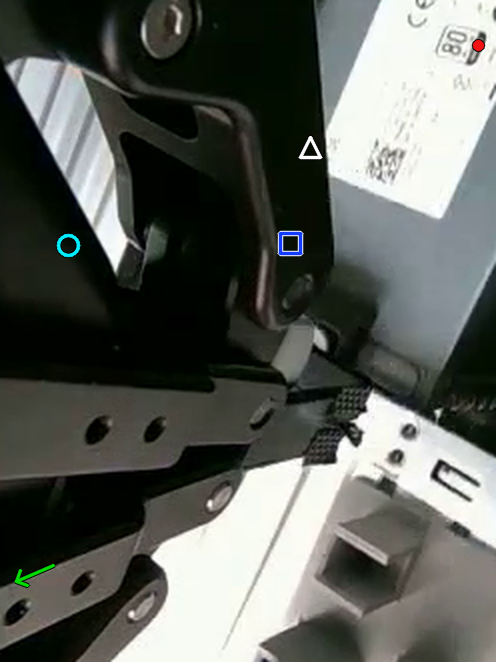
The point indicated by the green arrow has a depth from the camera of 0.082 m.
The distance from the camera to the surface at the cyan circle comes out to 0.080 m.
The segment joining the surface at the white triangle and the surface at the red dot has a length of 0.120 m.
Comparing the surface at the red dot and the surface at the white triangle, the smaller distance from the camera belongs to the surface at the white triangle.
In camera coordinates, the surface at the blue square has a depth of 0.106 m.
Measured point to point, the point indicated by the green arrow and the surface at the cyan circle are 0.035 m apart.
